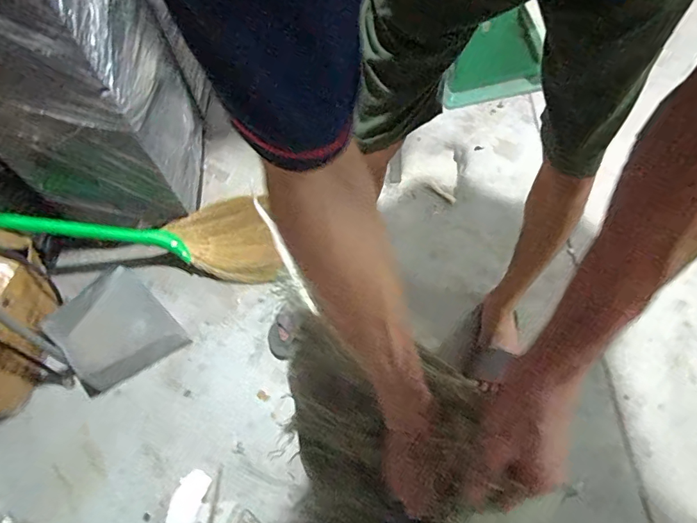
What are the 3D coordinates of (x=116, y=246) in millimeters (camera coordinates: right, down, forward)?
(-662, -43, 1273)

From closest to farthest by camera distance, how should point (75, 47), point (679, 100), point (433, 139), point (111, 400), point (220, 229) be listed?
point (679, 100), point (75, 47), point (111, 400), point (220, 229), point (433, 139)

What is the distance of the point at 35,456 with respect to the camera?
3.270 ft

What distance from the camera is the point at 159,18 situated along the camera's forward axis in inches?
45.28

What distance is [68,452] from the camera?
994mm

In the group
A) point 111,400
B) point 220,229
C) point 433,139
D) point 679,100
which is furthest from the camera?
point 433,139

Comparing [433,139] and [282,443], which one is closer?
[282,443]

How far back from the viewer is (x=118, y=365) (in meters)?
1.049

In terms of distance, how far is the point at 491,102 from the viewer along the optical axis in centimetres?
141.0

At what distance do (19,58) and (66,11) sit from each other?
129mm

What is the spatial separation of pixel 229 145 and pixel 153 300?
561 millimetres

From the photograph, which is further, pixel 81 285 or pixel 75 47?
pixel 81 285

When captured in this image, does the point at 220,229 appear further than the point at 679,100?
Yes

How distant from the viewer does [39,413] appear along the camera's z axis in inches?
41.30

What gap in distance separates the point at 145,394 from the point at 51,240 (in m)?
0.473

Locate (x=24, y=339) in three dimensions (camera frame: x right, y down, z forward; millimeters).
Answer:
(-755, 182, 1042)

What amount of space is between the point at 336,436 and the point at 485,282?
67.5 centimetres

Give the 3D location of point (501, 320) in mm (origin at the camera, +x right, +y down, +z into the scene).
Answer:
(337, 130, 982)

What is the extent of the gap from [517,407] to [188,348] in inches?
37.12

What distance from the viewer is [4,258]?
1.017 meters

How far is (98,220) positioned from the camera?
4.205 feet

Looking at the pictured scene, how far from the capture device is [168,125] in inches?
45.69

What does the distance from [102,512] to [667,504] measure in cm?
113.2
